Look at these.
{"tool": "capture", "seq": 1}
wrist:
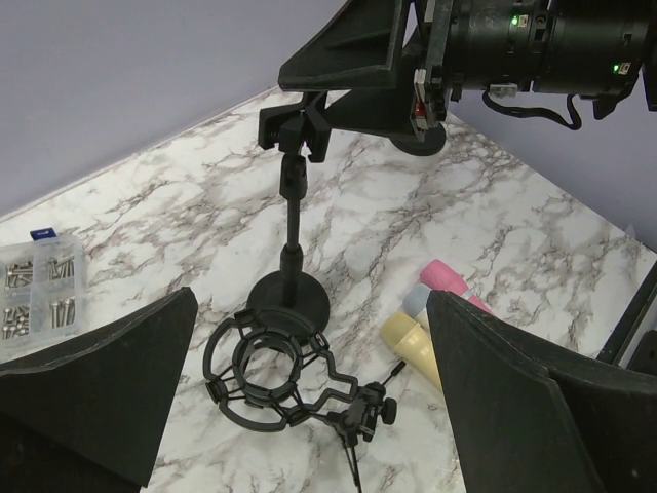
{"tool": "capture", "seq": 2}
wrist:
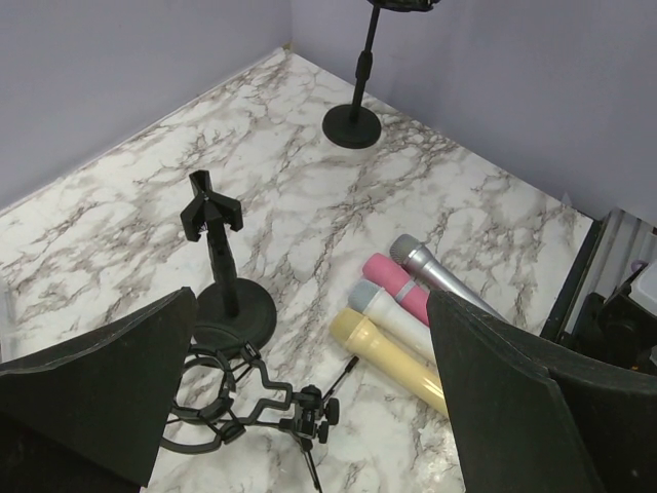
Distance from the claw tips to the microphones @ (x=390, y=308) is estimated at 37.8 cm.
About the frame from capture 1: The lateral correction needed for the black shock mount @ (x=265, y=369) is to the left.
